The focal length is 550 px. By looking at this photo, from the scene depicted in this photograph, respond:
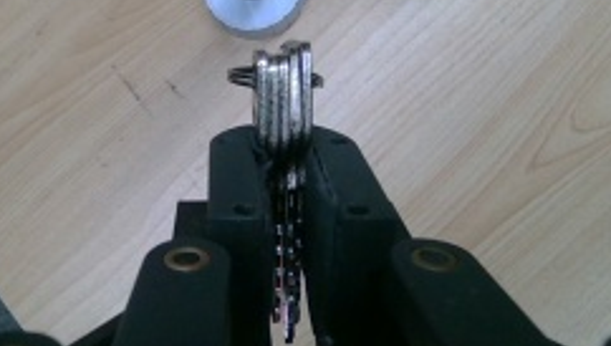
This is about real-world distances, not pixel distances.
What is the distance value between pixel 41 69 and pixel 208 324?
1.053 ft

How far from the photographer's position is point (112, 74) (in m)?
0.324

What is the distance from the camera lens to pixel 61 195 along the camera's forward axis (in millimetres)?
321

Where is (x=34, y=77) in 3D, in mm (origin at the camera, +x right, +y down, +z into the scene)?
(-174, -61, 328)

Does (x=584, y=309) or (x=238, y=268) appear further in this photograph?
(x=584, y=309)

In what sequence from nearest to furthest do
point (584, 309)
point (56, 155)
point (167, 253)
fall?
point (167, 253) → point (584, 309) → point (56, 155)

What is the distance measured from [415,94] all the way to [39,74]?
231 millimetres

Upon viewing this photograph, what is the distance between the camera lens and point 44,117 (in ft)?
1.068

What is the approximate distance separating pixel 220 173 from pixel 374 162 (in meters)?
0.228

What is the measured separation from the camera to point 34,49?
32.9 centimetres

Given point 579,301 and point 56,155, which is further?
point 56,155

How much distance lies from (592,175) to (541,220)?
0.034 metres

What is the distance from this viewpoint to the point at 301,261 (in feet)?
0.324

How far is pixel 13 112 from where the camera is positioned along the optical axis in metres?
0.327

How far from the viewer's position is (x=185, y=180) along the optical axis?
31.7cm

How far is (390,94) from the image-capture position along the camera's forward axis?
0.313m

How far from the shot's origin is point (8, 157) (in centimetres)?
32.5

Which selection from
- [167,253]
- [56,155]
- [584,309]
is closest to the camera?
[167,253]

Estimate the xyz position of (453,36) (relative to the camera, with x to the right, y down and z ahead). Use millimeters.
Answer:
(80, -76, 313)

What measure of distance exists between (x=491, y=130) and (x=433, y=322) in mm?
262

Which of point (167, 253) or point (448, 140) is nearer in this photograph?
point (167, 253)

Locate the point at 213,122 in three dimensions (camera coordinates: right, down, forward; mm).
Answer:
(-55, -30, 318)

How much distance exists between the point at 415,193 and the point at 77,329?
211 millimetres
